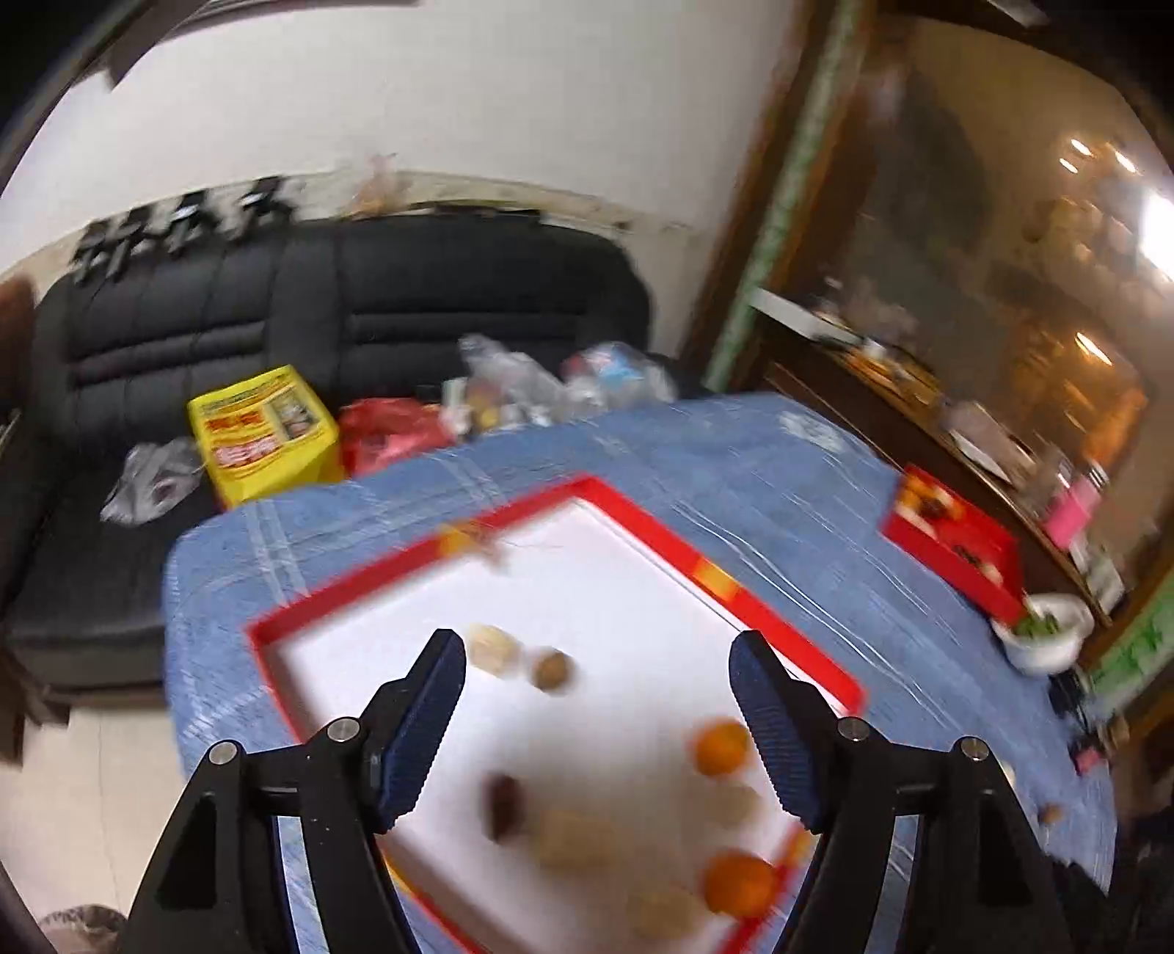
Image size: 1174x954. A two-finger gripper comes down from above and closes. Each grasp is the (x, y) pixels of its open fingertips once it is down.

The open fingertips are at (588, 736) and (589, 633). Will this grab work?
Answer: No

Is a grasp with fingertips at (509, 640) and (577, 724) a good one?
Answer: No

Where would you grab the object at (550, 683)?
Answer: [[538, 723], [551, 636]]

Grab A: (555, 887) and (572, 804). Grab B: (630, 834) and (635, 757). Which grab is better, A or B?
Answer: A

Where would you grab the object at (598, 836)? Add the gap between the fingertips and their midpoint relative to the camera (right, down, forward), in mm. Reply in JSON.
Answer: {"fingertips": [[561, 887], [574, 805]], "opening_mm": 41, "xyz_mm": [-9, 141, 160]}

